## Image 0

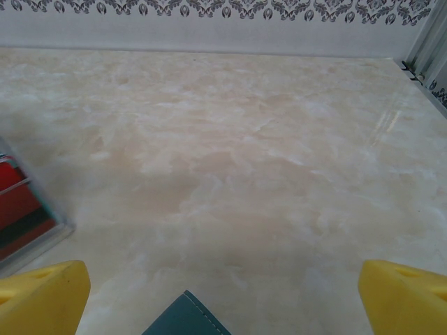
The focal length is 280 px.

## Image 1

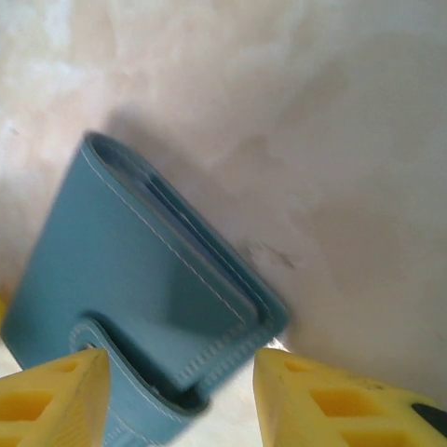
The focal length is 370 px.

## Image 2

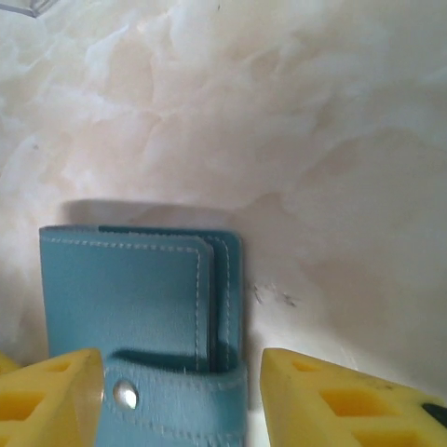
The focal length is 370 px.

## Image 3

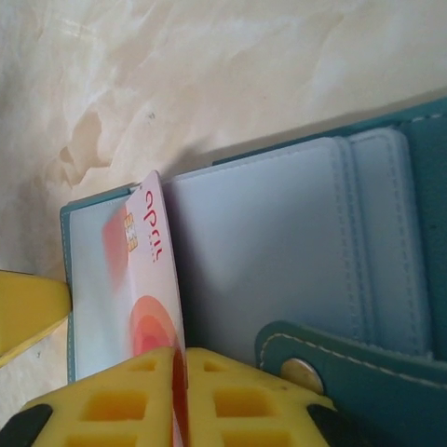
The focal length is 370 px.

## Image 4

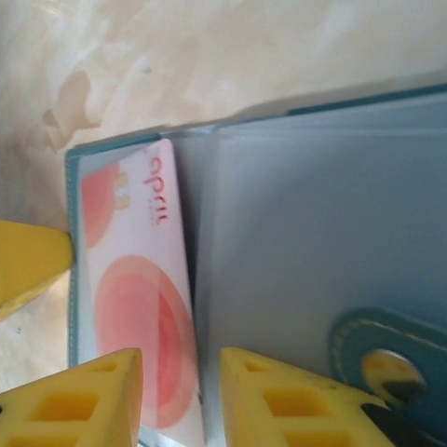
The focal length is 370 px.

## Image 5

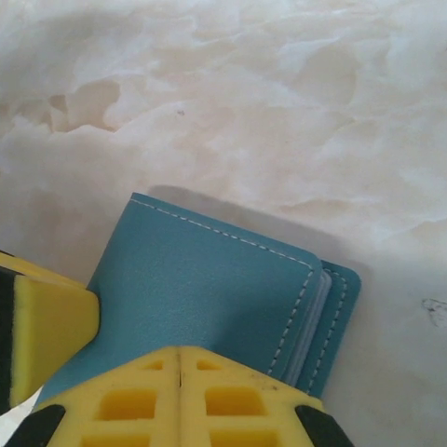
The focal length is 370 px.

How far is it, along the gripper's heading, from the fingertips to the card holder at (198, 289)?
24 mm
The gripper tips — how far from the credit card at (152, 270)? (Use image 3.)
28 mm
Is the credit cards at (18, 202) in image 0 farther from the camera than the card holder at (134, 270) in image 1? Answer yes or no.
yes
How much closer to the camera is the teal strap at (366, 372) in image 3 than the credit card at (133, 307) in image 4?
55 mm
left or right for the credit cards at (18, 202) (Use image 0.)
left
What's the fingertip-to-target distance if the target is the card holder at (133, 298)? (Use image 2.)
24 mm
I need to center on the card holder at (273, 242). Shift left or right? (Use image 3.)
right
